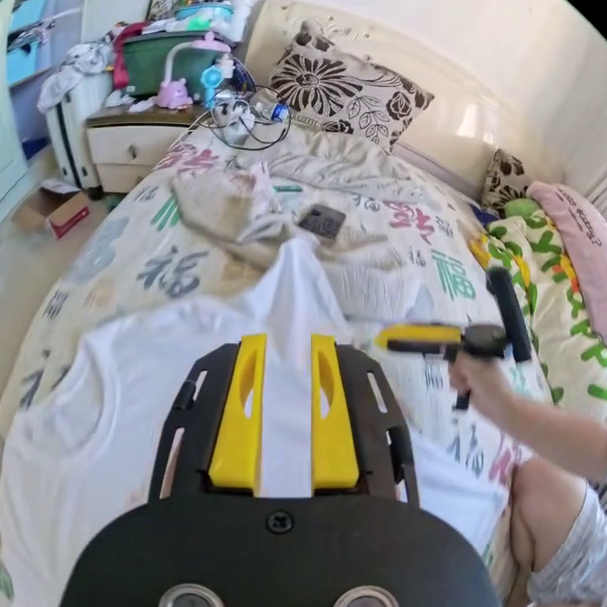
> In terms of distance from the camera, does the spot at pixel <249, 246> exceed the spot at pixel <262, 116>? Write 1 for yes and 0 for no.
0
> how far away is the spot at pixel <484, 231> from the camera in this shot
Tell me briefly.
Approximately 951 mm.
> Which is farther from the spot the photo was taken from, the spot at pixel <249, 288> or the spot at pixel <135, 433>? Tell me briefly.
the spot at pixel <249, 288>
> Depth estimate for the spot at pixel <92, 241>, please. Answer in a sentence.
Its depth is about 391 mm.
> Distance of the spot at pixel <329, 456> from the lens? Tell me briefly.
62 mm or so.
